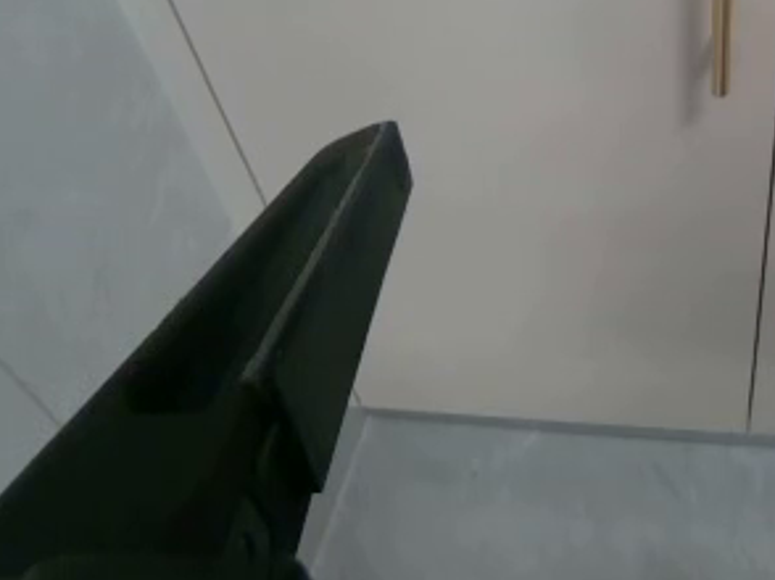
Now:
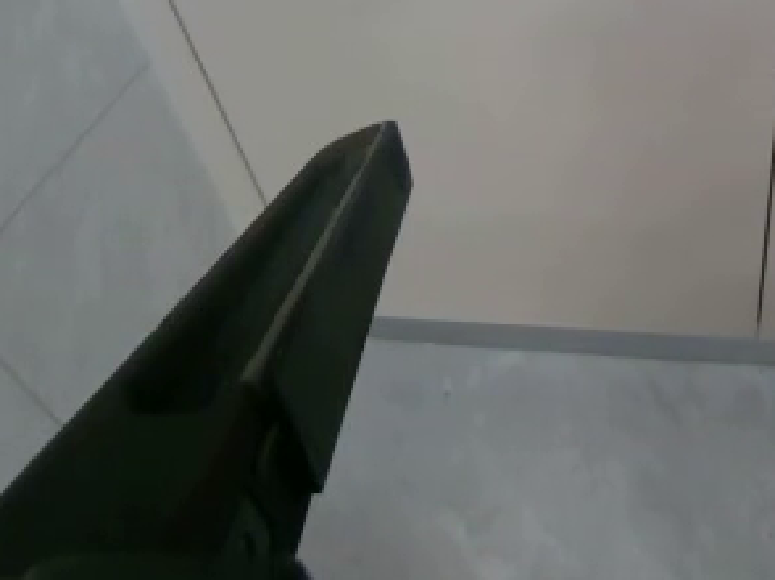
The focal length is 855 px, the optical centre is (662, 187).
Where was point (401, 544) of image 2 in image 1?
out of view
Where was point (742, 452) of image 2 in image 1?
[734, 527]
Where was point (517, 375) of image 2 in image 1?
[536, 455]
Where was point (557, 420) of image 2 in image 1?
[571, 498]
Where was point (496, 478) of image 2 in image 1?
[519, 552]
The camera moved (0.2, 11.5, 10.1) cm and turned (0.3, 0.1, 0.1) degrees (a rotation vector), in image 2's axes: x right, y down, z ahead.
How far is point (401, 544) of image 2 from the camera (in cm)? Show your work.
In image 1: out of view, so can't triangulate
Depth ≈ 71.6 cm
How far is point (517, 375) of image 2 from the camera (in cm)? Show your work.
In image 1: (536, 455)
Lens distortion: small
Corrected for the turn = (536, 455) rotated by (-0.3, -0.1, -0.1) degrees = (535, 460)
Parallax in y = 460 - 375 = 85 px
Pixels from centre = 460 - 187 = 273 px
Depth = (focal length * move down - pixels from centre * move ahead) / parallax = (855 * 11.5 - 273 * 10.1) / 85 = (9832.5 - 2757.3) / 85 = 7075.2 / 85 = 83.2 cm
